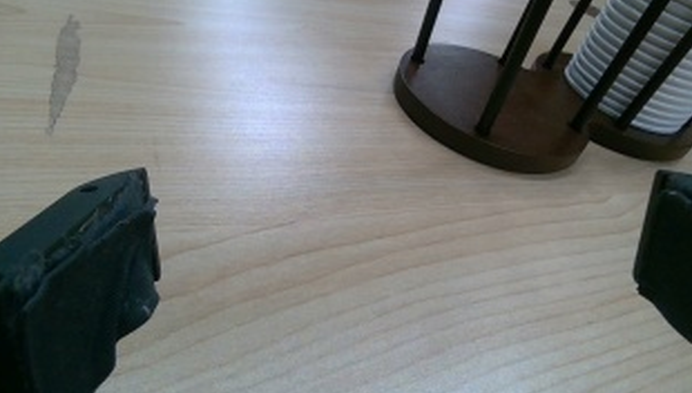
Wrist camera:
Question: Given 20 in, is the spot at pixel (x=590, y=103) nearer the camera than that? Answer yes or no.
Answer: Yes

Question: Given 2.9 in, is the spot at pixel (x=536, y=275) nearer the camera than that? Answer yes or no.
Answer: No

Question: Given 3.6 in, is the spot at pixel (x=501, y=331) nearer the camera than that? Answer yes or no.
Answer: No

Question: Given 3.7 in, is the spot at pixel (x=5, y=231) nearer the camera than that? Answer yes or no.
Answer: No

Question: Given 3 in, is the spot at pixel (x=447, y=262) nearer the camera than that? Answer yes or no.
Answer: No

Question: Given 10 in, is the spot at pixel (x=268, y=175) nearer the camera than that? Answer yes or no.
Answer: Yes

